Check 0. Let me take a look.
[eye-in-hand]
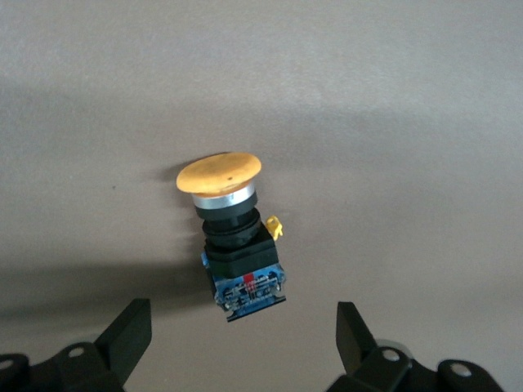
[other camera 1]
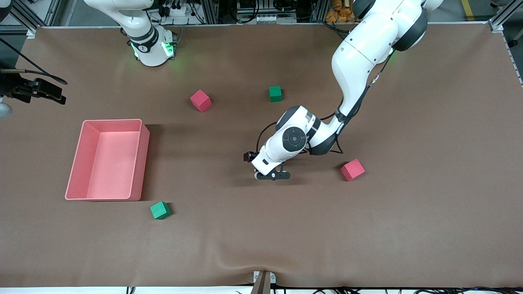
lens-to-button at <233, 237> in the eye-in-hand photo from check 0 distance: 0.14 meters
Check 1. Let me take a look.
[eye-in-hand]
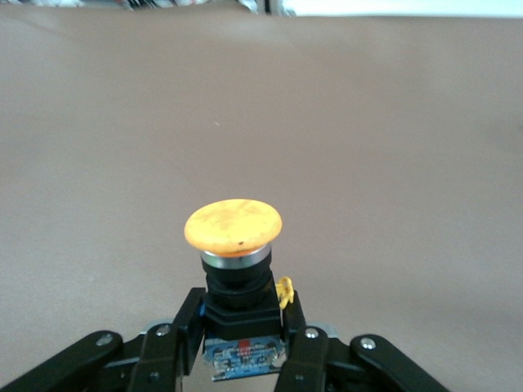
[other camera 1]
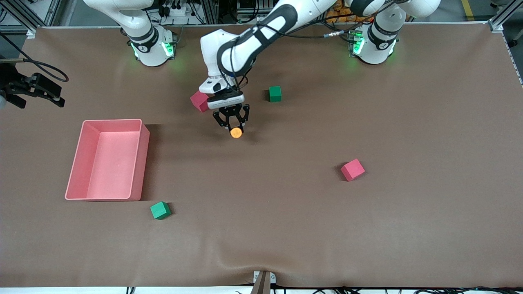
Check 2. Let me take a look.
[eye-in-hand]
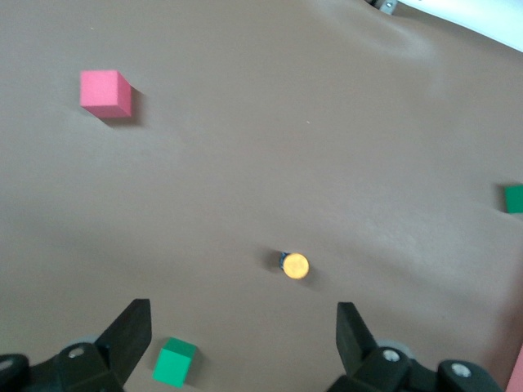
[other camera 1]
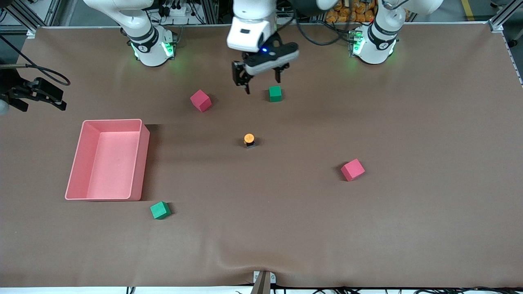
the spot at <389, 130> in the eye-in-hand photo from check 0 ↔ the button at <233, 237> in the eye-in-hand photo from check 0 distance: 0.11 meters
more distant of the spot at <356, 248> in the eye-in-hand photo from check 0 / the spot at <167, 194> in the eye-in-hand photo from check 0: the spot at <356, 248> in the eye-in-hand photo from check 0
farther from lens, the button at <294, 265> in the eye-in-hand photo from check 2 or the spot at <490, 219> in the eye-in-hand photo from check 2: the spot at <490, 219> in the eye-in-hand photo from check 2
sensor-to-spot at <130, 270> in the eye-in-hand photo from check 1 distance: 0.29 meters
